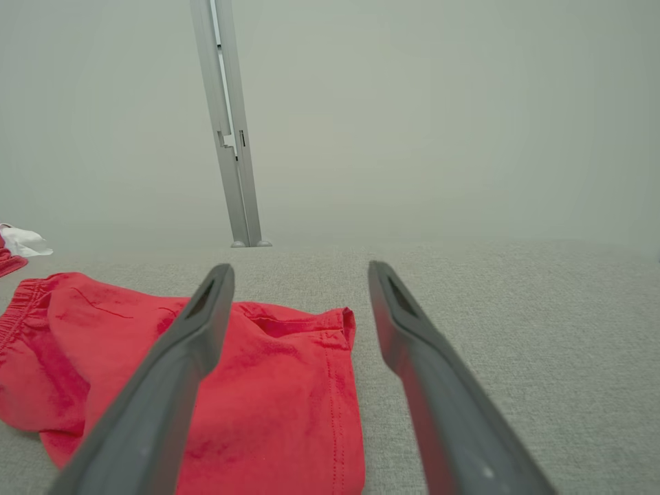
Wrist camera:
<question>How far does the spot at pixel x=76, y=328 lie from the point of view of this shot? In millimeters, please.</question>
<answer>approx. 244 millimeters</answer>
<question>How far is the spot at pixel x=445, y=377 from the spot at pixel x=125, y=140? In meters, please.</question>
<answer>approx. 0.853 meters</answer>
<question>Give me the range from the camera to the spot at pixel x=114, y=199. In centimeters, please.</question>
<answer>approx. 77.9 centimeters</answer>
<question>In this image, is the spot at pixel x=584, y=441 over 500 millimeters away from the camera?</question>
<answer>no</answer>
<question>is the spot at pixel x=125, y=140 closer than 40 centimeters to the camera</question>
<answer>no</answer>
